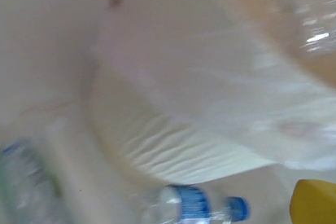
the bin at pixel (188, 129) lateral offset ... 5.3 cm to the right
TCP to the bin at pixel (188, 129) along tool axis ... 16.0 cm
